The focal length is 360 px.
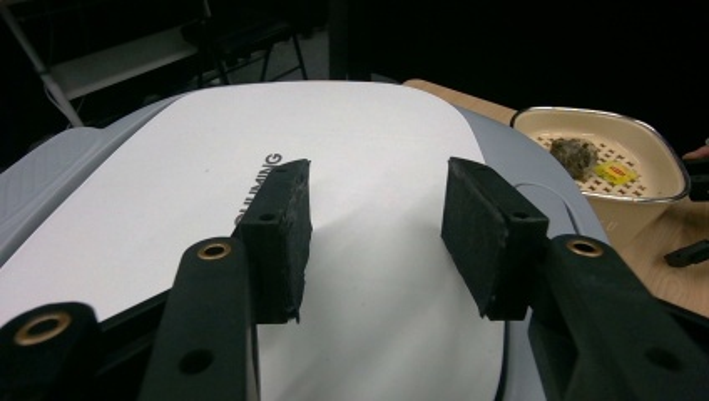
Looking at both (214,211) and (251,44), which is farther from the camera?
(251,44)

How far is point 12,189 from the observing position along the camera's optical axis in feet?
0.427

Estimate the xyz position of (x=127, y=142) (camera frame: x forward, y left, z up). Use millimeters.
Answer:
(155, 98, 25)

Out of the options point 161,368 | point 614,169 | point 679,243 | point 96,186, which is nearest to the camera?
point 161,368

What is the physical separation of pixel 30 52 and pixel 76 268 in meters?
1.835

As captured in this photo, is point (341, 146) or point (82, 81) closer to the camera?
point (341, 146)

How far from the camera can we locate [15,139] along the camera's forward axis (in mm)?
1657

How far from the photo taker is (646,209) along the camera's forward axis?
30.0cm

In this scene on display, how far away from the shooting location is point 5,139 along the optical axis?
1.629 m

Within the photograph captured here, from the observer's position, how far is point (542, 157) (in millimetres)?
145

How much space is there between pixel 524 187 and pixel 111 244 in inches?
5.61

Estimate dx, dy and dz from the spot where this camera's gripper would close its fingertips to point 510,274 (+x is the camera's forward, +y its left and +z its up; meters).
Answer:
(-0.032, -0.024, -0.014)

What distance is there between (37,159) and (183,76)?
215.7cm

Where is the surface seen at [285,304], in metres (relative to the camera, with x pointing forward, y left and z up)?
(0.082, 0.016, -0.024)

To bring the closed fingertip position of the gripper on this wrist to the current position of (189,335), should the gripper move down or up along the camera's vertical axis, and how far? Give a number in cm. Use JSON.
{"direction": "down", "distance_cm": 1.8}

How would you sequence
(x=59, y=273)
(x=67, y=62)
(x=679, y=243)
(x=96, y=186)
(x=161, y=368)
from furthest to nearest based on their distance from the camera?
1. (x=67, y=62)
2. (x=679, y=243)
3. (x=96, y=186)
4. (x=59, y=273)
5. (x=161, y=368)

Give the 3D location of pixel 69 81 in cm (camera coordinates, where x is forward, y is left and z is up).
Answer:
(154.0, 122.1, 51.3)

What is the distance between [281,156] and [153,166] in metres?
0.052

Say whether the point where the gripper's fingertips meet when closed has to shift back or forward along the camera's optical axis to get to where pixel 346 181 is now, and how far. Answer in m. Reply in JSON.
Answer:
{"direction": "forward", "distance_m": 0.019}

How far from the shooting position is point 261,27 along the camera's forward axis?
1656 mm

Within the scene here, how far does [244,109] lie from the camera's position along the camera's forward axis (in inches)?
6.89

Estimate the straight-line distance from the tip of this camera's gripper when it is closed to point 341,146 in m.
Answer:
0.049

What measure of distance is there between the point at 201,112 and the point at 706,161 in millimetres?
512

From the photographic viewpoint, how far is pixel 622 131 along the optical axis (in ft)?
1.227

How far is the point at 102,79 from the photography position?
160.0 centimetres

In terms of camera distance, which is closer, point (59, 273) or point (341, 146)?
point (59, 273)

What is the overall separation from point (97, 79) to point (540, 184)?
1966 millimetres
